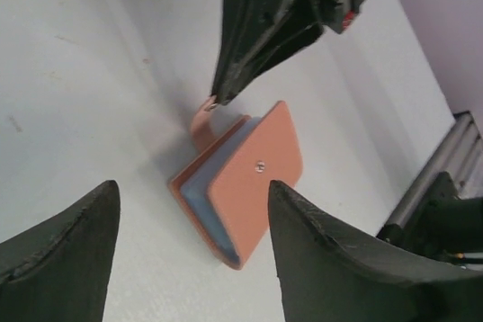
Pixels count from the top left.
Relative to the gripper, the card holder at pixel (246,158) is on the right.
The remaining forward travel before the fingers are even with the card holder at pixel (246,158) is 0.075 m.
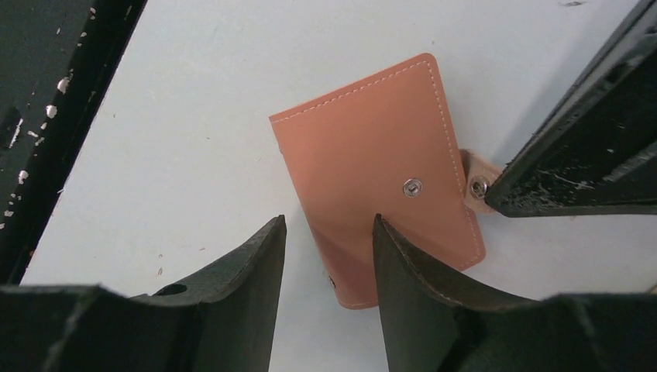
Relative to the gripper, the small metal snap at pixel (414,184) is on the right.
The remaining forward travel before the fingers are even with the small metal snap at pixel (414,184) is 0.012 m.
